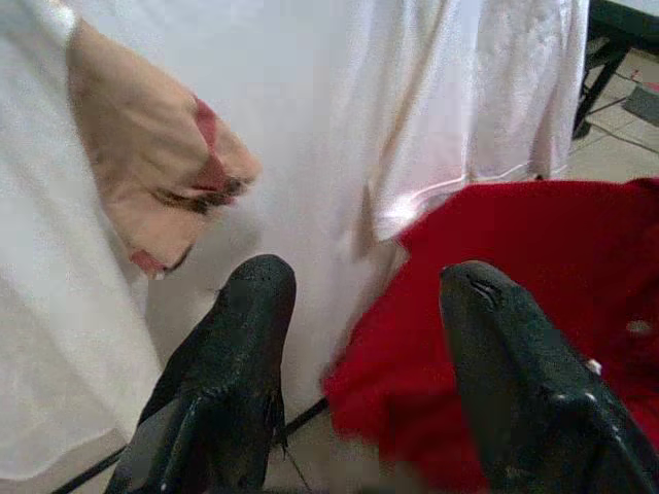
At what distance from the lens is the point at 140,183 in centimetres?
22.6

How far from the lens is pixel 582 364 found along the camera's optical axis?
64 mm

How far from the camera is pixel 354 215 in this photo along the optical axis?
0.448 m

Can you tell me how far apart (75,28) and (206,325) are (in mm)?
147

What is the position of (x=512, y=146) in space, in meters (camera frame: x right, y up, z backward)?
(0.188, 0.105, -0.441)

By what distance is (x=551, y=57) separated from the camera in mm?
368

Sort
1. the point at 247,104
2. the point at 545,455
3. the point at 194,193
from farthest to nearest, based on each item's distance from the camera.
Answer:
1. the point at 247,104
2. the point at 194,193
3. the point at 545,455

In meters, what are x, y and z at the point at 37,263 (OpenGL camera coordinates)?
(-0.172, -0.010, -0.244)

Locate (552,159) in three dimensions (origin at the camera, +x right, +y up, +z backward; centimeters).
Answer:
(22.8, 9.1, -43.5)

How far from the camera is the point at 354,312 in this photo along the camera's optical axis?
600mm

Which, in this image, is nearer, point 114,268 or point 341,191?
point 114,268

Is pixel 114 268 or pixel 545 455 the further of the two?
pixel 114 268

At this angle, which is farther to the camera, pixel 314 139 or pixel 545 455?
pixel 314 139

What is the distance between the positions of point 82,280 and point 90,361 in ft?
0.325

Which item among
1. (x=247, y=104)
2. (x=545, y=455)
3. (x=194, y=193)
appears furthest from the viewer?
(x=247, y=104)

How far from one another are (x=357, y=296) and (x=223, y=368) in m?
0.512

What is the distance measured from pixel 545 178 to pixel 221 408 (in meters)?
0.479

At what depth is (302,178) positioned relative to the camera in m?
0.411

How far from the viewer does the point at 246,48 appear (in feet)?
1.010

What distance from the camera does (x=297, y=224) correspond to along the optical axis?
0.462 metres

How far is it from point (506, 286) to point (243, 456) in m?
0.055

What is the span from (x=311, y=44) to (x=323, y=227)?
20.4 cm

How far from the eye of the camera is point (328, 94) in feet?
1.102
